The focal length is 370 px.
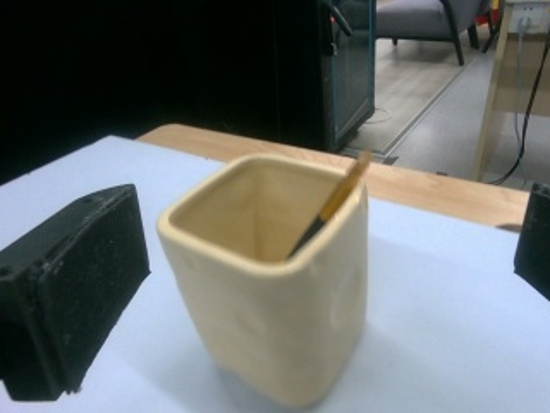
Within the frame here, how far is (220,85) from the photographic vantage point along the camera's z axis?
4.587 ft

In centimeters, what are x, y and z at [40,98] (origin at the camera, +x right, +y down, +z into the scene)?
(-63.4, -29.2, 105.9)

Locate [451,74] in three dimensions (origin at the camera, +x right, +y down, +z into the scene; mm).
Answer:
(1290, -963, 2631)

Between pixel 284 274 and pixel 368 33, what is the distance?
1.965 meters

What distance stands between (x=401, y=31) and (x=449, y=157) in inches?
63.24

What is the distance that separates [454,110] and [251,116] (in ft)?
4.349

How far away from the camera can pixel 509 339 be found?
0.219 m

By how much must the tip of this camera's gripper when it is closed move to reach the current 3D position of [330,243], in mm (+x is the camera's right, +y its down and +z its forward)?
(6, 9, 43)

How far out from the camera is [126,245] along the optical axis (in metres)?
0.084

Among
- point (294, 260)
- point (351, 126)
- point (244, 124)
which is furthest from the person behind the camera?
point (351, 126)

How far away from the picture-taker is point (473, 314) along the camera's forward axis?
0.781ft

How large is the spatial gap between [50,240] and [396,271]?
0.834 ft

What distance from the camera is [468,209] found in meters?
0.356

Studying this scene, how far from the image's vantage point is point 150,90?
133.6cm

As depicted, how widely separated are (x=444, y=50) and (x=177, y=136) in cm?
333.5

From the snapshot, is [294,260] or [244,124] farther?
[244,124]

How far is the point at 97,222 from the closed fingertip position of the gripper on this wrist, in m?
0.064

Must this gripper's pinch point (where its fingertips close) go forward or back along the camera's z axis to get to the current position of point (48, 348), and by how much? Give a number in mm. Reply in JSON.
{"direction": "back", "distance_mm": 49}

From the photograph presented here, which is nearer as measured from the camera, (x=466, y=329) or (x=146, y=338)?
(x=466, y=329)

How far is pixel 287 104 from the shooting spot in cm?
146.9

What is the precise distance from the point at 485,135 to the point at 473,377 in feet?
4.670

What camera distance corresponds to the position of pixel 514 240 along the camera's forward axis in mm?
285

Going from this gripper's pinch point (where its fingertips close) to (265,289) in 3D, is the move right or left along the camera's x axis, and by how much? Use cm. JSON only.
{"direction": "left", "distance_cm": 2.1}

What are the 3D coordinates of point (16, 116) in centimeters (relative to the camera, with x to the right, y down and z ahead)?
(-67.2, -23.6, 102.2)

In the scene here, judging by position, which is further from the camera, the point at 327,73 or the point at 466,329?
the point at 327,73

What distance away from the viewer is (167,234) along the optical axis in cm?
16.9

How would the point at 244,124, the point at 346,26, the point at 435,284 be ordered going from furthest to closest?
1. the point at 244,124
2. the point at 346,26
3. the point at 435,284
